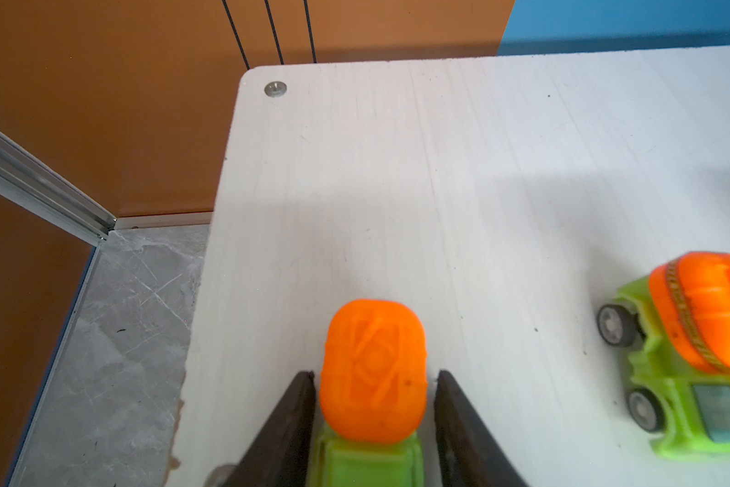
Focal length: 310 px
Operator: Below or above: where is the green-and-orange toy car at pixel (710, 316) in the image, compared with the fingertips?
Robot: Above.
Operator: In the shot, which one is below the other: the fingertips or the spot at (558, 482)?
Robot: The spot at (558, 482).
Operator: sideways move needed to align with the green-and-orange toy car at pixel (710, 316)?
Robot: 8.7 centimeters to the right.
